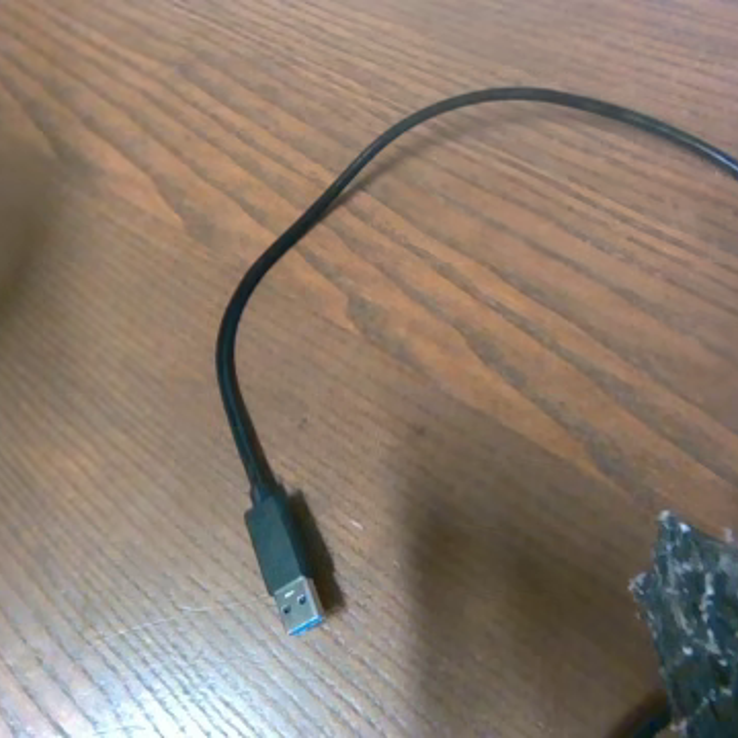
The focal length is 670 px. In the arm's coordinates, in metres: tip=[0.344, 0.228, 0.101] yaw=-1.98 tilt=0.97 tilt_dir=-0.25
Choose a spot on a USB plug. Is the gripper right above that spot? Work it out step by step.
USB plug: pixel (271, 521)
Going straight down, the gripper lands at: (384, 676)
Offset right in the picture ≈ -0.030 m
Offset up in the picture ≈ 0.041 m
Picture right, in the arm's axes = (cos(yaw), sin(yaw)) = (cos(-1.98), sin(-1.98)) = (-0.398, -0.917)
Picture up, in the arm's axes = (-sin(yaw), cos(yaw)) = (0.917, -0.398)
Move = offset right * picture right + offset up * picture up = -0.030 * (-0.398, -0.917) + 0.041 * (0.917, -0.398) = (0.050, 0.011) m
New position = tip + move = (0.344, 0.228) + (0.050, 0.011) = (0.394, 0.239) m
Distance to move = sqrt(0.050^2 + 0.011^2) = 0.051 m
Lined up (within 0.02 m)? 0.051 >= 0.02, so no
